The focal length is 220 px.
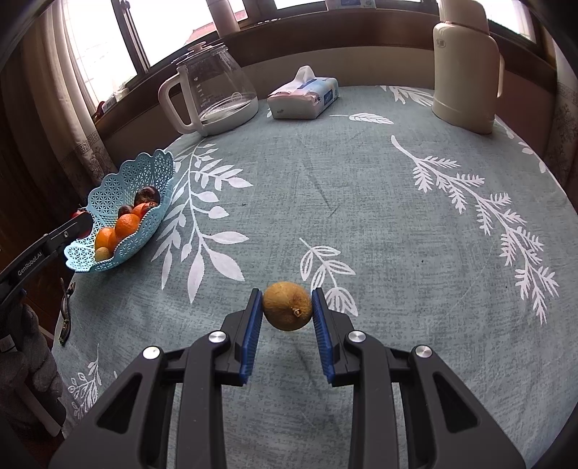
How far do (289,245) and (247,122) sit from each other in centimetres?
34.4

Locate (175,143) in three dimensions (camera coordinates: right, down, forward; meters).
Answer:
(-0.264, -0.226, 0.445)

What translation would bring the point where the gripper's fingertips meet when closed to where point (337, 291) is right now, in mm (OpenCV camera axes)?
(34, 0, 19)

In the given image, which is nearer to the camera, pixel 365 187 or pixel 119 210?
pixel 365 187

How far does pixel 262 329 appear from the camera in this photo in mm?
143

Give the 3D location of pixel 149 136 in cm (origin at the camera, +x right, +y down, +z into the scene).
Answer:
(-55.1, -40.8, 69.5)

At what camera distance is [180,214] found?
0.840 feet

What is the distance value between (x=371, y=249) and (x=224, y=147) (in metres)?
0.287

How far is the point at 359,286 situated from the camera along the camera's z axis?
0.480 feet

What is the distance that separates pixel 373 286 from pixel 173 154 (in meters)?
0.434

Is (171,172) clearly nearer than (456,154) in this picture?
No

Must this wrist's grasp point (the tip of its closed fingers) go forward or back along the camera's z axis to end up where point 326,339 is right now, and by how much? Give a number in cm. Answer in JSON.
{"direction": "back", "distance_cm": 5.2}

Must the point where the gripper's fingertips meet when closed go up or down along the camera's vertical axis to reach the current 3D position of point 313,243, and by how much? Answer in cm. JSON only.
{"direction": "up", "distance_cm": 3.2}

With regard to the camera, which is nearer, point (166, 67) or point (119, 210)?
point (119, 210)

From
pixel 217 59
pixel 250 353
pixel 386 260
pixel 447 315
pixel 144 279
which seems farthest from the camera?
pixel 217 59

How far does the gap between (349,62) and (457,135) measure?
0.375 m

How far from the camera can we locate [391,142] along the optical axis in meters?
0.239

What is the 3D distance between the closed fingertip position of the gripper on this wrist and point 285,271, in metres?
0.041

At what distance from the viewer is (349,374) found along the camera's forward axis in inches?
2.45

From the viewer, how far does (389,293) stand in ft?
0.447

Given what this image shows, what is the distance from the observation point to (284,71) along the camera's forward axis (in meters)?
0.483

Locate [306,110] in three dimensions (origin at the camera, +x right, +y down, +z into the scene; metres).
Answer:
(0.033, -0.213, 0.327)

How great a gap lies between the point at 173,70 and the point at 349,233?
744 mm

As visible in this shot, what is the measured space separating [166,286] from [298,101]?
0.334 metres

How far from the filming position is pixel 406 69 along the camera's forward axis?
393 millimetres

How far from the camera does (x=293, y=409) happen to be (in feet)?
0.332

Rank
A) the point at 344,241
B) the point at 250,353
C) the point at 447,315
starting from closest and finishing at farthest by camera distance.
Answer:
the point at 250,353, the point at 447,315, the point at 344,241
